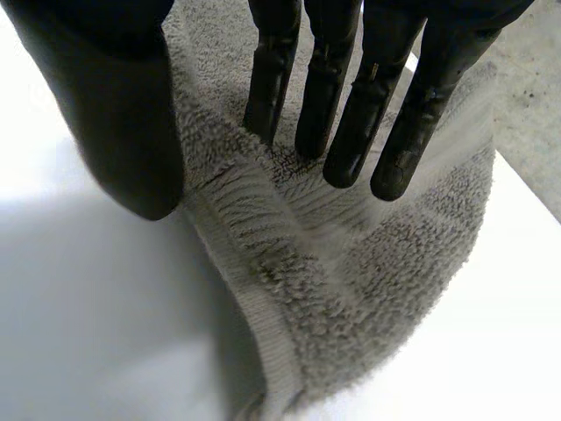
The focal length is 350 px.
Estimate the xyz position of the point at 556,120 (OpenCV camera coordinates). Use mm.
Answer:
(385, -120, 472)

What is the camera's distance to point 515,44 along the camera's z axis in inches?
19.11

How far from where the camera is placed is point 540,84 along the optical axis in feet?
1.56

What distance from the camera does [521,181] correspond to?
0.50m

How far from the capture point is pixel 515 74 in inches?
19.36

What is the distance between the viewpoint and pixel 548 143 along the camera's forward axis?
483mm

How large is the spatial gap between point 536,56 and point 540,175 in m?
0.17

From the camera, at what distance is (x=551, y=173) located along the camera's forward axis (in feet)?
1.59

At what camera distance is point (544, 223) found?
440 millimetres

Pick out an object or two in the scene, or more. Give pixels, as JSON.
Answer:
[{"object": "hem", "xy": [263, 325]}]

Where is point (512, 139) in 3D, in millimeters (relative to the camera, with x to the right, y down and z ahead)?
(349, -102, 509)

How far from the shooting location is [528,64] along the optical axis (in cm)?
48.1
